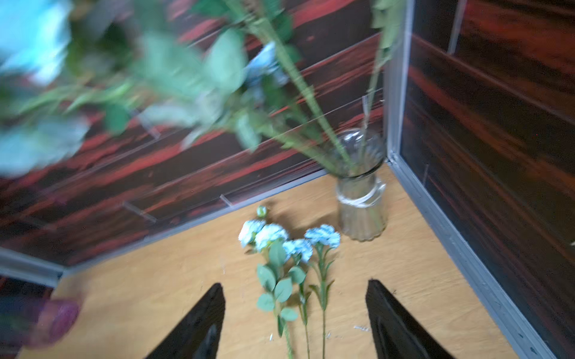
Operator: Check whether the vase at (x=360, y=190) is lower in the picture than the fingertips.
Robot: no
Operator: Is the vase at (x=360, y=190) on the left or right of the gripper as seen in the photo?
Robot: right
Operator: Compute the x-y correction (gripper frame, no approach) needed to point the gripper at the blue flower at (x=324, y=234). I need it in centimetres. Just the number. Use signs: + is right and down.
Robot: 6.7, 19.5
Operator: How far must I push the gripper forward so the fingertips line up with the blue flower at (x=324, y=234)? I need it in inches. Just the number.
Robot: 10.2
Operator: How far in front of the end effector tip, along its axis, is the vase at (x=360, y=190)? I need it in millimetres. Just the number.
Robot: 223
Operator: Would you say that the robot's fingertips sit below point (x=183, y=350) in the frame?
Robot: no
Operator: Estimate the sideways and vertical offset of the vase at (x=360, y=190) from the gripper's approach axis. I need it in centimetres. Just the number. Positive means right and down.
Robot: 11.1, 7.5
